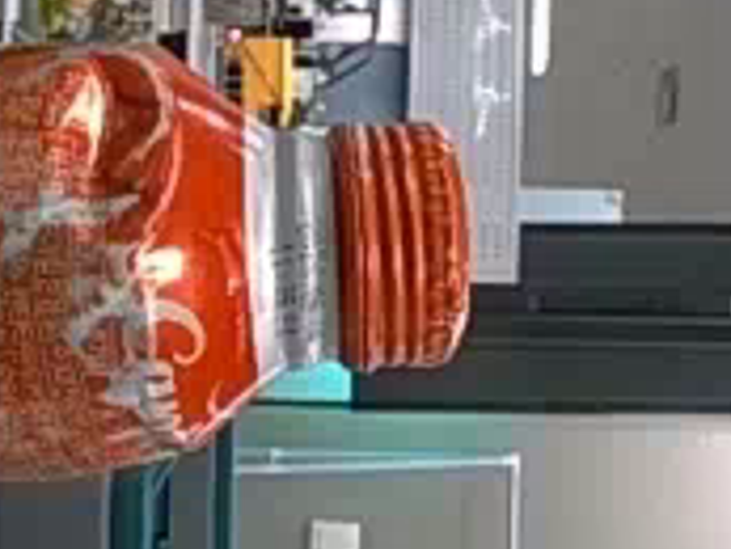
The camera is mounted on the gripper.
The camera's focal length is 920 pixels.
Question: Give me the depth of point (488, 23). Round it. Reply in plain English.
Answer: Measured from the camera, point (488, 23) is 63 in away.

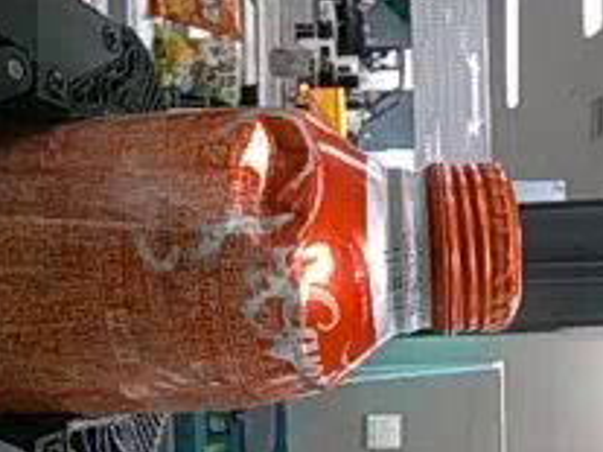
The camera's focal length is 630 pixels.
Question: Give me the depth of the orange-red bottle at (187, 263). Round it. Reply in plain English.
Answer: Measured from the camera, the orange-red bottle at (187, 263) is 5 in away.

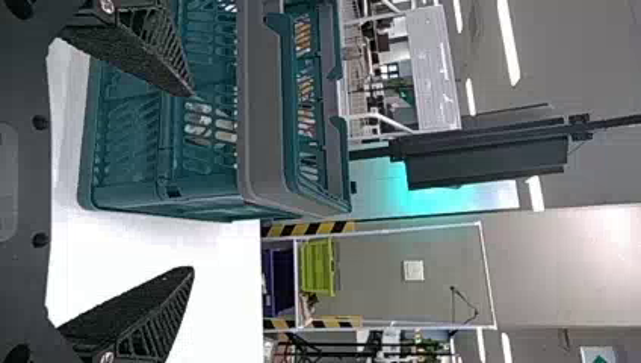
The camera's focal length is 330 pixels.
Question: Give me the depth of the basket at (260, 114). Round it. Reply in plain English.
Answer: Measured from the camera, the basket at (260, 114) is 12 in away.

